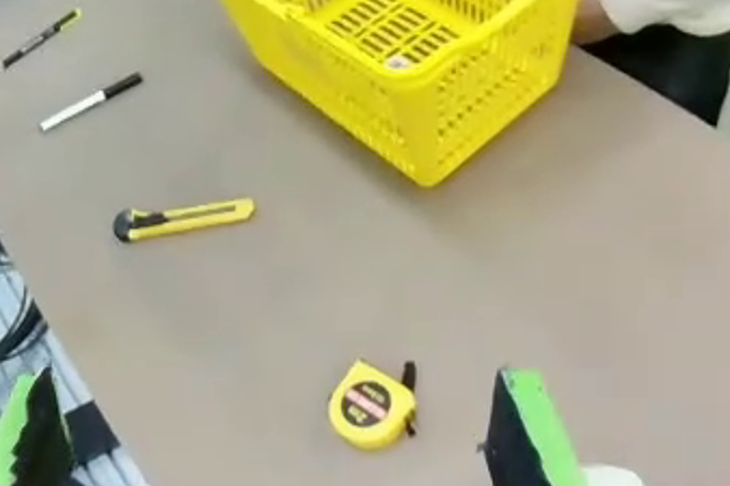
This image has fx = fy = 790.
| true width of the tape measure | 6.6 centimeters |
